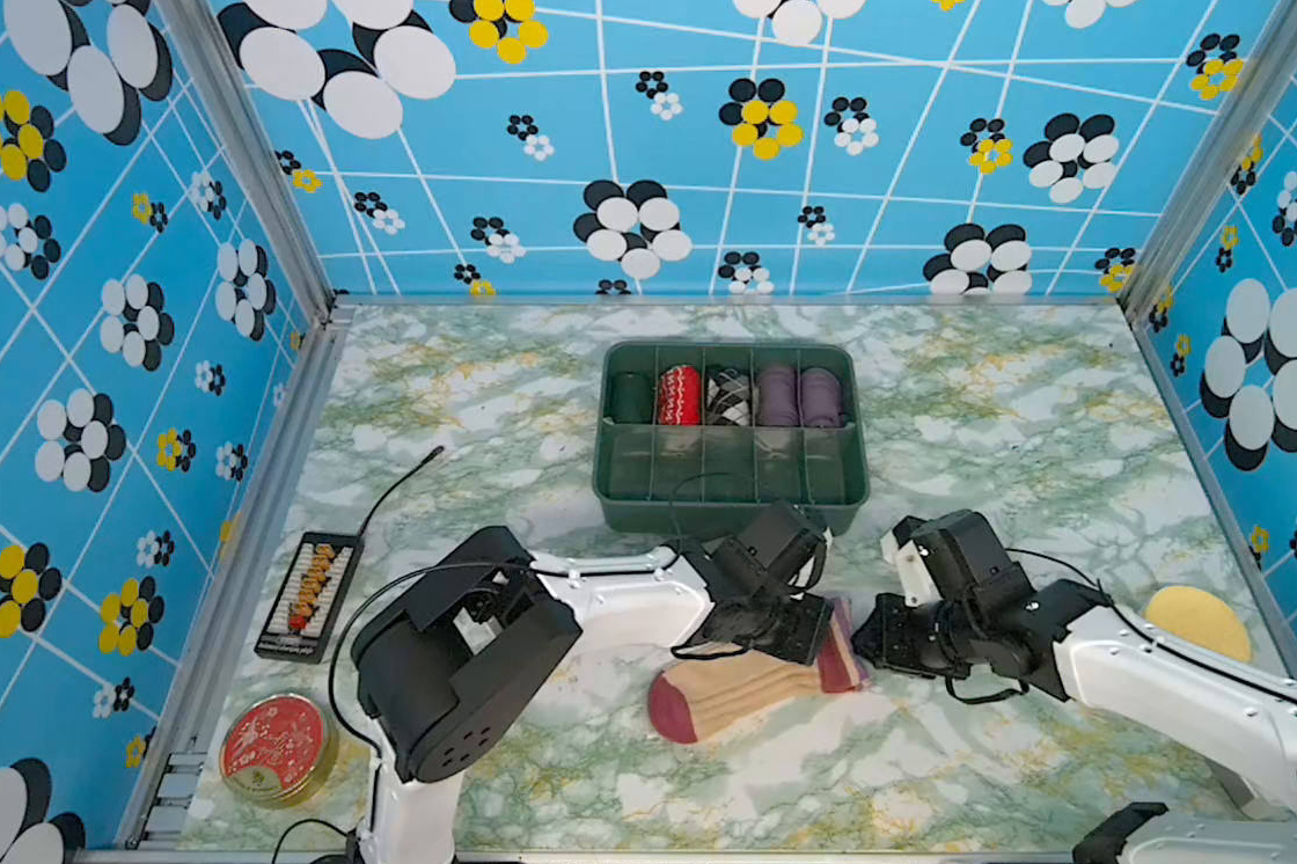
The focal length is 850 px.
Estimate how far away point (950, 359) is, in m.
1.158
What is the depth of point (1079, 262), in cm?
120.9
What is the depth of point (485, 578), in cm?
51.3
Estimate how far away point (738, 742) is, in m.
0.844
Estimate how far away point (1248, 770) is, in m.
0.498
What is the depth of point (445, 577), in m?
0.519
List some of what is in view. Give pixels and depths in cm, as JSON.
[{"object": "black white argyle rolled sock", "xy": [726, 389], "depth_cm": 104.0}, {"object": "green plastic organizer tray", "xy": [779, 480], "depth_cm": 104.4}, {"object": "dark green rolled sock", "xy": [631, 392], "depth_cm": 105.7}, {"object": "dark purple rolled sock", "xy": [821, 390], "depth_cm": 104.2}, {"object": "red rolled sock", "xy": [681, 387], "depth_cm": 105.4}]
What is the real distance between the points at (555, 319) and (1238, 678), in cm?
90.3
